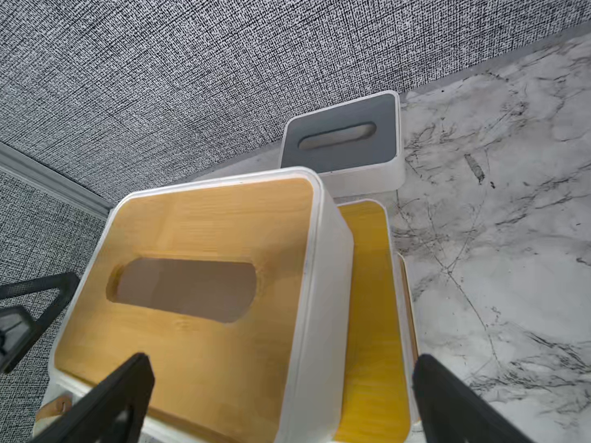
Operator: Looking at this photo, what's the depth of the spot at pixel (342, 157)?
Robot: Approximately 385 millimetres.
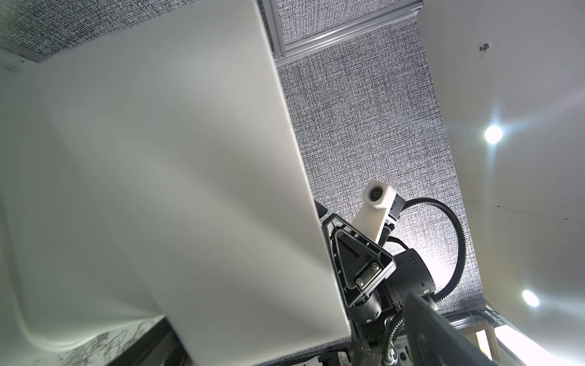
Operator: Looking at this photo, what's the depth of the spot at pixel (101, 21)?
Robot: Approximately 400 millimetres.
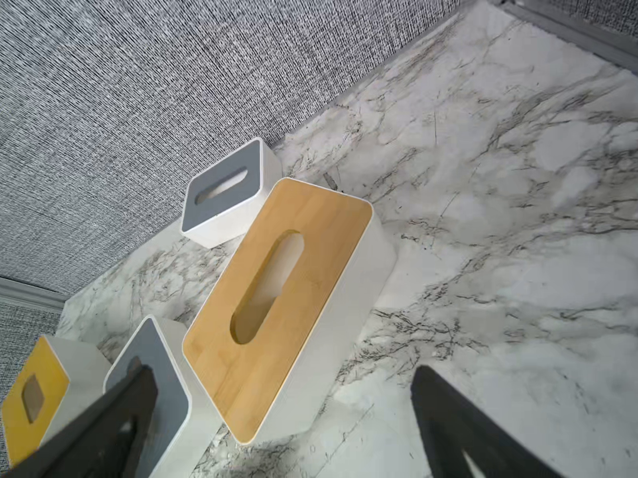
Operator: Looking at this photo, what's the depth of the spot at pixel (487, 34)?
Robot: Approximately 386 millimetres.
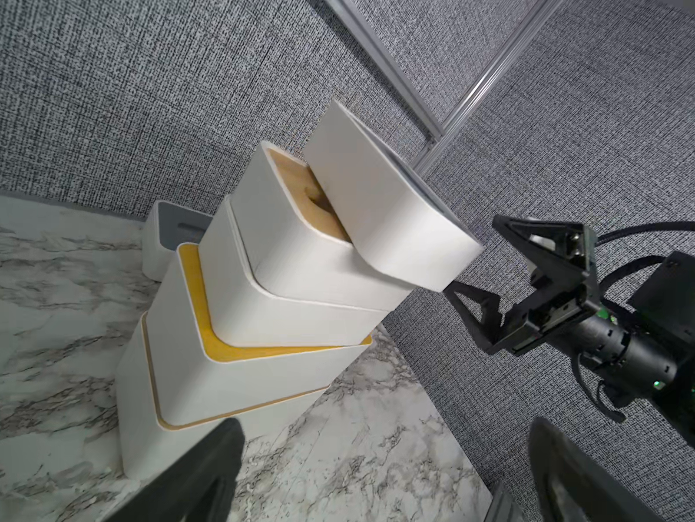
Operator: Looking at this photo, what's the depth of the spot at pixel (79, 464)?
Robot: Approximately 293 millimetres.
